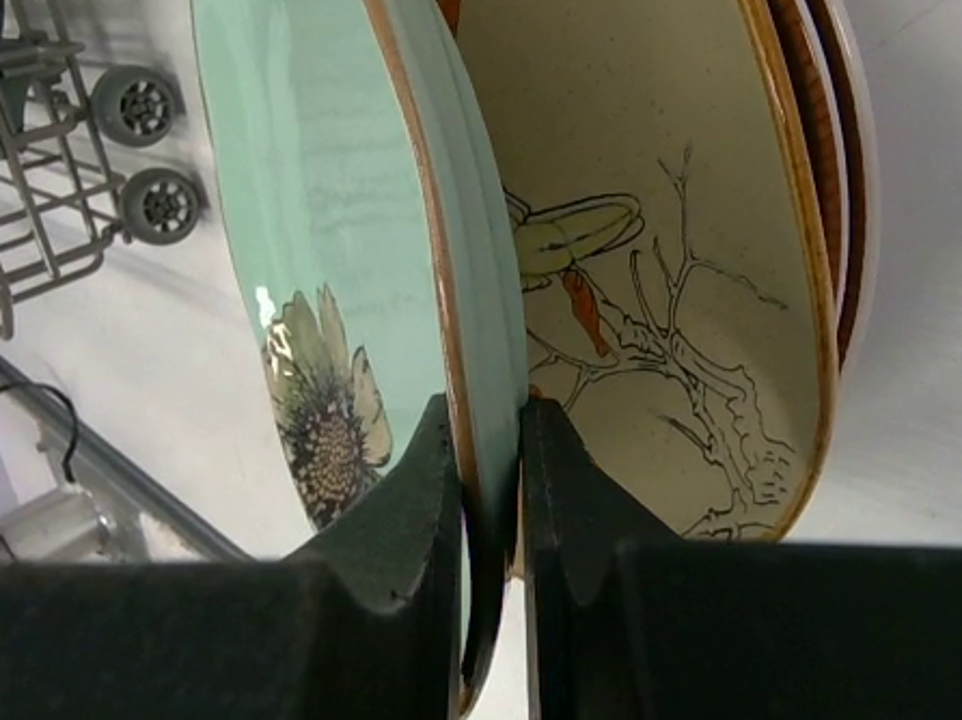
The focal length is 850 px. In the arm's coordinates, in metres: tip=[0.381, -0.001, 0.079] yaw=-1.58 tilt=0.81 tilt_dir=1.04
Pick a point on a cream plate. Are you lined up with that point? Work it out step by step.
Cream plate: pixel (609, 171)
Spot straight below the gripper: (648, 315)
Error right in the picture ≈ -0.013 m
Error up in the picture ≈ 0.028 m
Picture right, in the arm's axes = (cos(yaw), sin(yaw)) = (cos(-1.58), sin(-1.58)) = (-0.009, -1.000)
Picture up, in the arm's axes = (-sin(yaw), cos(yaw)) = (1.000, -0.009)
Move = error right × picture right + error up × picture up = -0.013 × (-0.009, -1.000) + 0.028 × (1.000, -0.009) = (0.028, 0.013) m
Target = tip + move = (0.381, -0.001) + (0.028, 0.013) = (0.409, 0.012) m
Distance to move = √(0.028² + 0.013²) = 0.031 m
Lined up (within 0.02 m)? 0.031 ≥ 0.02, so no
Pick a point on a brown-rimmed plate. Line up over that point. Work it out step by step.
Brown-rimmed plate: pixel (833, 128)
Spot straight below the gripper: (648, 315)
Error right in the picture ≈ 0.038 m
Error up in the picture ≈ 0.050 m
Picture right, in the arm's axes = (cos(yaw), sin(yaw)) = (cos(-1.58), sin(-1.58)) = (-0.009, -1.000)
Picture up, in the arm's axes = (-sin(yaw), cos(yaw)) = (1.000, -0.009)
Move = error right × picture right + error up × picture up = 0.038 × (-0.009, -1.000) + 0.050 × (1.000, -0.009) = (0.050, -0.038) m
Target = tip + move = (0.381, -0.001) + (0.050, -0.038) = (0.431, -0.039) m
Distance to move = √(0.050² + (-0.038)²) = 0.063 m
Already lined up (within 0.02 m)? 0.063 ≥ 0.02, so no
